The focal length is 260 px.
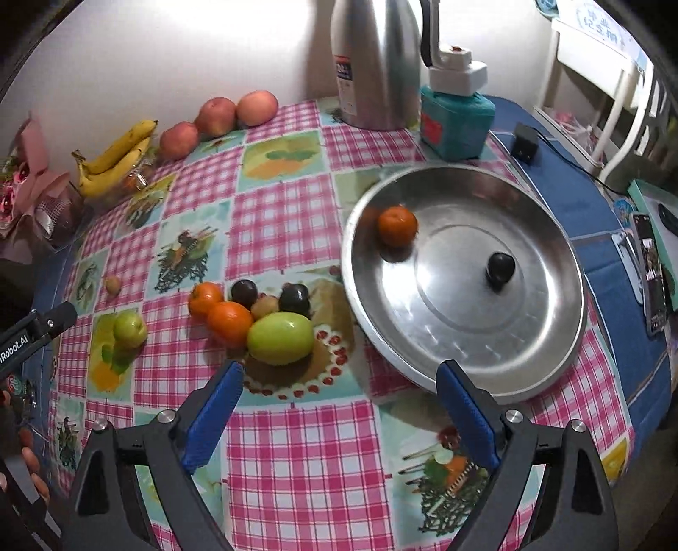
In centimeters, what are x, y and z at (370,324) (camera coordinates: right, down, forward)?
(2.2, 2.2, 17.4)

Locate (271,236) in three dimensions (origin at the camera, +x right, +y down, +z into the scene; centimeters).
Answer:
(-6.9, -5.7, 25.8)

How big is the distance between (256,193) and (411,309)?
225 millimetres

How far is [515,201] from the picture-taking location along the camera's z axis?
220 millimetres

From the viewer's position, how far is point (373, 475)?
14.9 centimetres

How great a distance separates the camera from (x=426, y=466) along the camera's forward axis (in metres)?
0.146

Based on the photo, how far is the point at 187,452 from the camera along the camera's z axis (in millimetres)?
57

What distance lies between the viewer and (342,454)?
162 millimetres

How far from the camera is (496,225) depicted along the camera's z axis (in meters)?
0.234

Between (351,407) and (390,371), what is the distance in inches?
1.60

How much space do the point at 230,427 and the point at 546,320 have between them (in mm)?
295

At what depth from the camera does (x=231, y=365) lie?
102 mm

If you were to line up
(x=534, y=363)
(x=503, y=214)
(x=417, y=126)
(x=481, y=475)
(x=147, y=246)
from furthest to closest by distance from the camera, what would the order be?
(x=417, y=126) > (x=147, y=246) > (x=503, y=214) > (x=534, y=363) > (x=481, y=475)

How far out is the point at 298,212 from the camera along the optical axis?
0.268m

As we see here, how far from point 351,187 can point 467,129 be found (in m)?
0.160

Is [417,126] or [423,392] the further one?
[417,126]

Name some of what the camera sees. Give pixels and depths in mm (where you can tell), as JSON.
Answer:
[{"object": "steel thermos", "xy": [375, 64]}, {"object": "large green fruit", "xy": [281, 338], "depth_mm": 176}, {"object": "teal box", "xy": [458, 123], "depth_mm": 227}, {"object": "phone", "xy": [651, 271]}, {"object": "steel pan", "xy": [466, 314], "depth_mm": 202}, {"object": "dark plum", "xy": [500, 267], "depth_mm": 194}]

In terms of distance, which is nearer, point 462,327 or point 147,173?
point 462,327
